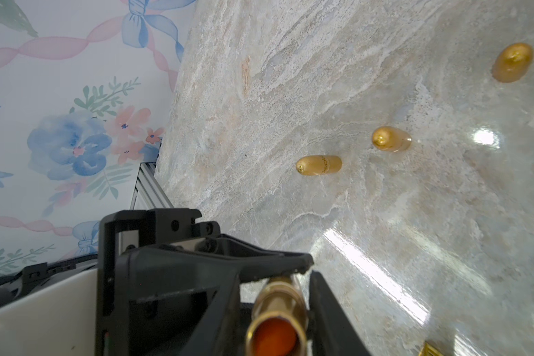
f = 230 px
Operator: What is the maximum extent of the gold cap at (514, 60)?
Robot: Looks like 0.032 m.
